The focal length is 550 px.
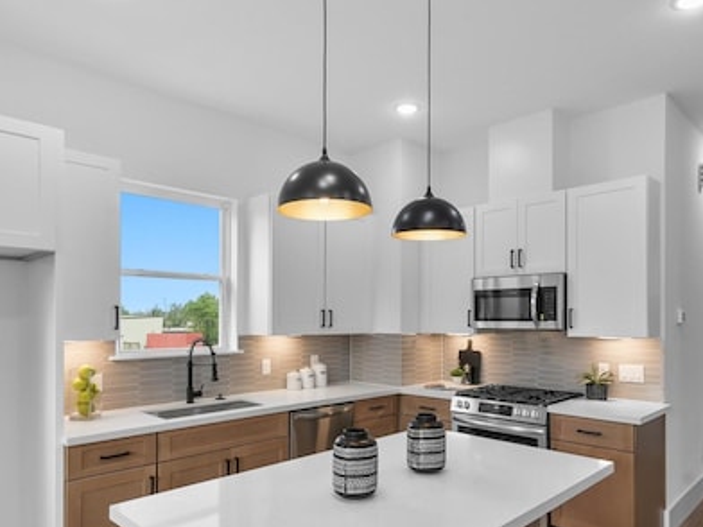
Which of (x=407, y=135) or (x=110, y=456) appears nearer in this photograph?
(x=110, y=456)

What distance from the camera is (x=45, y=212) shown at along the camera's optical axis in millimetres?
2842

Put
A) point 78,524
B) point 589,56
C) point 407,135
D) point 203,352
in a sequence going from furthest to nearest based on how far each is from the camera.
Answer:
point 407,135, point 203,352, point 589,56, point 78,524

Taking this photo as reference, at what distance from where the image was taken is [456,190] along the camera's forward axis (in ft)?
16.6

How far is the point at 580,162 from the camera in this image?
4226mm

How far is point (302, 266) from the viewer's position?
167 inches

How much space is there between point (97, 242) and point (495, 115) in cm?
289

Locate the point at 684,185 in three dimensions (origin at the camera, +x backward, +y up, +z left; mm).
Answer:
(-4096, 565, -2473)

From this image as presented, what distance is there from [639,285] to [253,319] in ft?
8.71

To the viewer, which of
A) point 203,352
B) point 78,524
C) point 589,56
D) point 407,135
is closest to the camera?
point 78,524

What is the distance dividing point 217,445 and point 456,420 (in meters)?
1.69

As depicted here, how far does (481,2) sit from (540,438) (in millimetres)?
2542

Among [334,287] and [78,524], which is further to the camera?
[334,287]

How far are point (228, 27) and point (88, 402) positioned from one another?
2.19 m

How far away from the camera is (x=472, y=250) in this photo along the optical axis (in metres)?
4.35

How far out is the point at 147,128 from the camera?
3.82 meters

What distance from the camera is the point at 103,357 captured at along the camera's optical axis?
11.4 ft

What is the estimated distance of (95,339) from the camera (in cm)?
313

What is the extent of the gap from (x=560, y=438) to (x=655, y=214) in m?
1.60

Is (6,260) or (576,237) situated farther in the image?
(576,237)

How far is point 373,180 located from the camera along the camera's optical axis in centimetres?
498

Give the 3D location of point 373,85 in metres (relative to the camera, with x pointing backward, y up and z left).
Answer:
(-3.72, 1.13, -0.15)

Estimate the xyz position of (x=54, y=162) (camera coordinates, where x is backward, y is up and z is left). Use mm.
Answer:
(-2910, 491, 1483)
